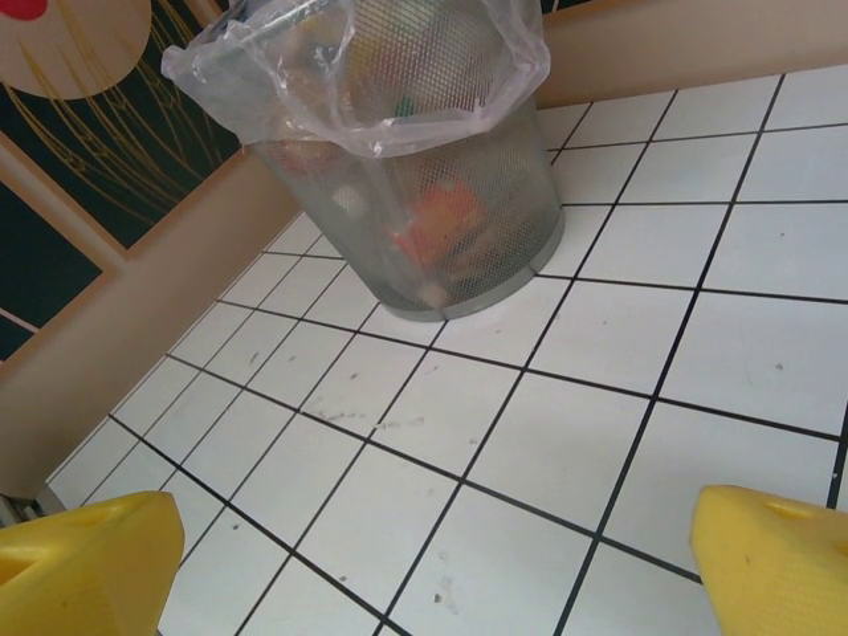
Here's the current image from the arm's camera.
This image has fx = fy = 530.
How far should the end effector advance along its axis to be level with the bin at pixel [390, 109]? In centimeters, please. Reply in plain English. Looking down the gripper's axis, the fingertips are behind the bin at pixel [390, 109] by 28.4 centimeters.
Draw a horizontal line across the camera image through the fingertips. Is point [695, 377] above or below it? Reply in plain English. In the camera image, point [695, 377] is above the fingertips.
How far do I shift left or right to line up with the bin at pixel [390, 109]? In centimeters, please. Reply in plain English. The side-to-side move that centers the gripper on the bin at pixel [390, 109] is 2.4 centimeters to the left.
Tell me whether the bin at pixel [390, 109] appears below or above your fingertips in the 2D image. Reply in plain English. The bin at pixel [390, 109] appears above the fingertips in the 2D image.
